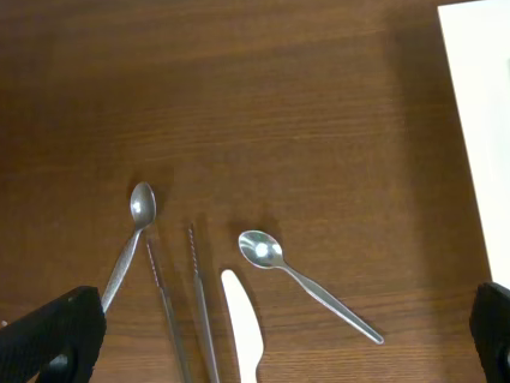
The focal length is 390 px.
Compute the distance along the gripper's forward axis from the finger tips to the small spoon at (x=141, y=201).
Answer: 23.3 cm
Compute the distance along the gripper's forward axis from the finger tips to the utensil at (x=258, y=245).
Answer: 19.7 cm
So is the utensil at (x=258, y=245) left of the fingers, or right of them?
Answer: left
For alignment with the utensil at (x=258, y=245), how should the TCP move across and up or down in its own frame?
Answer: left 2.8 cm, down 13.2 cm
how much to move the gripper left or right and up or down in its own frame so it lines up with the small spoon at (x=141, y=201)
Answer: left 13.7 cm, down 11.0 cm
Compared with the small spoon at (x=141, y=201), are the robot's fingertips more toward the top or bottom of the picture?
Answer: bottom
